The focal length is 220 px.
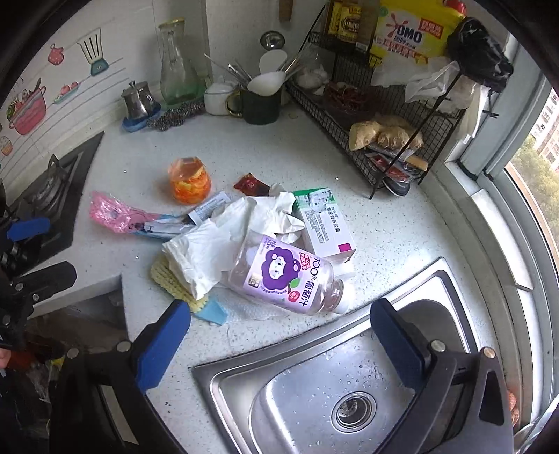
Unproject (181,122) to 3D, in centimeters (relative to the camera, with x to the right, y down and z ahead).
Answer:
(-23.6, -27.7, 41.1)

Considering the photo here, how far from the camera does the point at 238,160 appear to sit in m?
0.36

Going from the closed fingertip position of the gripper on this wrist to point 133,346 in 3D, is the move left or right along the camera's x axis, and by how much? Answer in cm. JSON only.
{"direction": "left", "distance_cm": 6.2}

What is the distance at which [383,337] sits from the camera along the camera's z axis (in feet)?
0.29

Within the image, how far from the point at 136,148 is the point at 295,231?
0.43 meters

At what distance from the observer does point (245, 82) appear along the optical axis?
0.36 m

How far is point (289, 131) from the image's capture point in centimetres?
41.1

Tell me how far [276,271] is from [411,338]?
0.492ft

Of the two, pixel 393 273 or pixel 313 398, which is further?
pixel 393 273

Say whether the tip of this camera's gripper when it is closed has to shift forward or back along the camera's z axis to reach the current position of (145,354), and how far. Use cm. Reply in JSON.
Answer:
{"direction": "back", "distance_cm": 6.7}

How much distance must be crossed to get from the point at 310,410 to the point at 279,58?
621 millimetres

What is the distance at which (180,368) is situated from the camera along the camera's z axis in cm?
20.1

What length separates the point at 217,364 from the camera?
0.680ft

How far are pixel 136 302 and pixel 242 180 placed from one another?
24.9 cm

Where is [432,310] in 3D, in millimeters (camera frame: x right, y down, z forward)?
(243, 117, 265)

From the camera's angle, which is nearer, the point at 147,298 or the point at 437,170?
the point at 147,298

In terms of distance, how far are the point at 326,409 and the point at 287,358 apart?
89 mm

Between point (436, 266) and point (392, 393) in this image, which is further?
point (436, 266)

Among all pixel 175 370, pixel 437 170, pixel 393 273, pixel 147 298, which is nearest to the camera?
pixel 175 370

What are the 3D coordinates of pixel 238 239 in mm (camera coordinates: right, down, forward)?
(-53, 1, 261)

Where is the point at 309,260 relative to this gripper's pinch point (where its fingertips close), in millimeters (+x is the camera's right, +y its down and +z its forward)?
(27, -14, 88)

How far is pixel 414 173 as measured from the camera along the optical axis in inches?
11.66

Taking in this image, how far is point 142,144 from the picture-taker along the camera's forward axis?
1.274 feet

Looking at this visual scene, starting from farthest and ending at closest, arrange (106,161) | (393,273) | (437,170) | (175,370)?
(106,161) > (437,170) > (393,273) > (175,370)

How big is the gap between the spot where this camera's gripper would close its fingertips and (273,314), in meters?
0.13

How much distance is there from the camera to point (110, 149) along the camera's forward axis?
0.39 m

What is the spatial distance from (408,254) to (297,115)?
389 millimetres
